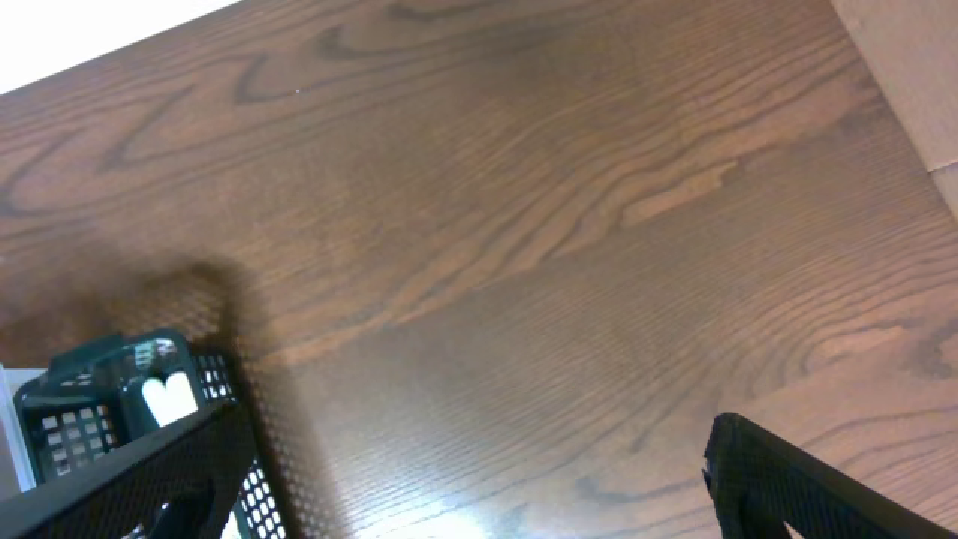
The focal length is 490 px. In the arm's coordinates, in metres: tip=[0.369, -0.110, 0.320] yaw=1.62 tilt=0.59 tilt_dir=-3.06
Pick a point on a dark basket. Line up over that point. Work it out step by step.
Dark basket: at (84, 413)
Spot straight below the gripper: (483, 369)
Offset right in the image: about -0.316 m
Offset up in the image: about -0.037 m
Image right, in the arm's axes = (cos(yaw), sin(yaw)) = (cos(1.62), sin(1.62)) = (-0.049, 0.999)
Image up, in the arm's axes = (-sin(yaw), cos(yaw)) = (-0.999, -0.049)
Move = offset right * image right + offset up * image up = -0.316 * (-0.049, 0.999) + (-0.037) * (-0.999, -0.049) = (0.052, -0.314) m
New position = tip + move = (0.369, -0.110) + (0.052, -0.314) = (0.421, -0.424) m
Length of the move = sqrt(0.052^2 + (-0.314)^2) = 0.318 m
Already lined up (within 0.02 m)? 0.318 >= 0.02, so no
